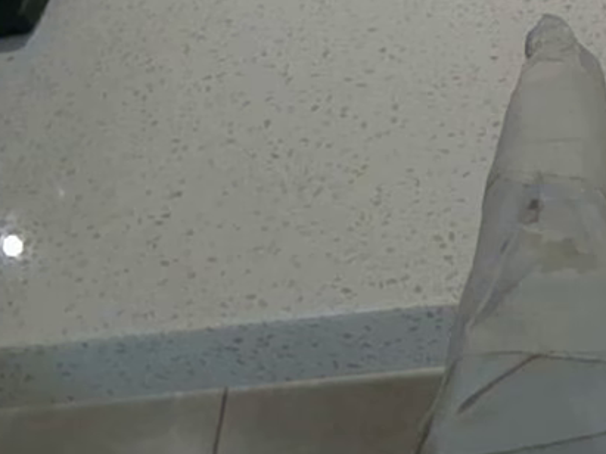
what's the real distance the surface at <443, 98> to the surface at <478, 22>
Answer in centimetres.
Best guess: 5.1 cm.
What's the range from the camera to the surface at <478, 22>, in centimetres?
42.9 cm from the camera.
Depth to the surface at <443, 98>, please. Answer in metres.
Estimated at 0.403 m.
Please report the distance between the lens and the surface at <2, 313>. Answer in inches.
Looks like 15.2 in.
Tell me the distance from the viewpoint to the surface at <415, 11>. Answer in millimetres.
Roughly 447 mm.
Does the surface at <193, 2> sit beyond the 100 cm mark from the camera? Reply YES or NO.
NO.
